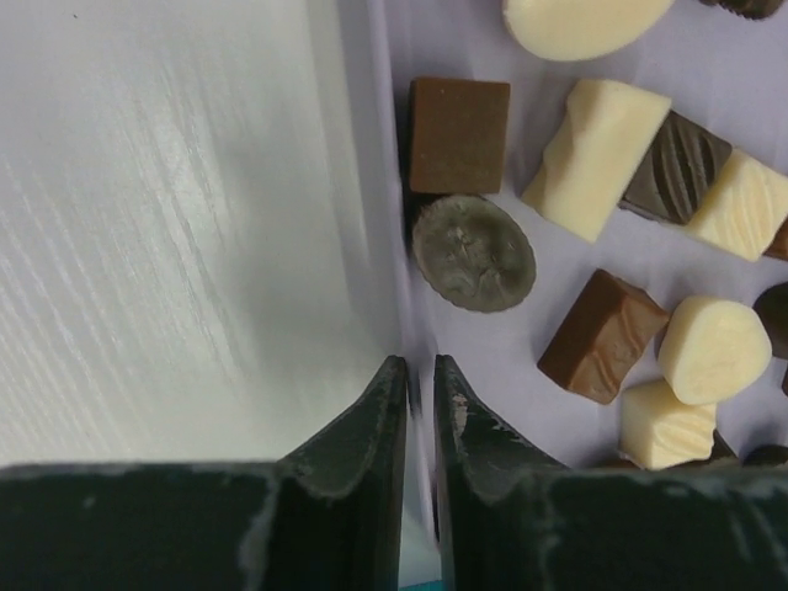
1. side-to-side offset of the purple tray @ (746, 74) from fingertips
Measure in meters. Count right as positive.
+0.08
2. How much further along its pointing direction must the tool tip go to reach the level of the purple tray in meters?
0.05
